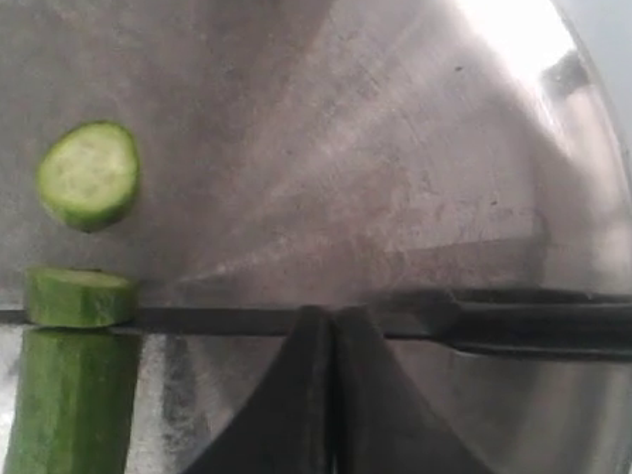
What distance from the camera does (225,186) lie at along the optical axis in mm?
168

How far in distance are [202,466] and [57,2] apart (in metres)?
0.124

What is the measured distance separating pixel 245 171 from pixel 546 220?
0.276 ft

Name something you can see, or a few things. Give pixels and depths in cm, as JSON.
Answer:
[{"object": "vegetable", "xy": [67, 433], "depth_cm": 13.1}]

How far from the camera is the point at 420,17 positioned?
184mm

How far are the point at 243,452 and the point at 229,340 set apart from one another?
0.295 ft

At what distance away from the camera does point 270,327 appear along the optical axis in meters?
0.163

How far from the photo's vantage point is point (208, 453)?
0.253 ft

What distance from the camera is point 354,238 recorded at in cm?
17.7

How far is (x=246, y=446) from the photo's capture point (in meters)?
0.078

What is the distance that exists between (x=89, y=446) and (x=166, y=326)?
31mm

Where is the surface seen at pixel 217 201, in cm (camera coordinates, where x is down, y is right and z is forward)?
(-0.9, -2.4, 16.8)

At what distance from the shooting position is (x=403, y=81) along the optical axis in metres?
0.182

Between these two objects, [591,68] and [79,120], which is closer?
[79,120]

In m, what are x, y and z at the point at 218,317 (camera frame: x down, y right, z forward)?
(0.018, -0.022, 0.162)

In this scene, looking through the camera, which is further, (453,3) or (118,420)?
(453,3)

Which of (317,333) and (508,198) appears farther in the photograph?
(508,198)

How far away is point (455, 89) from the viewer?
0.611ft
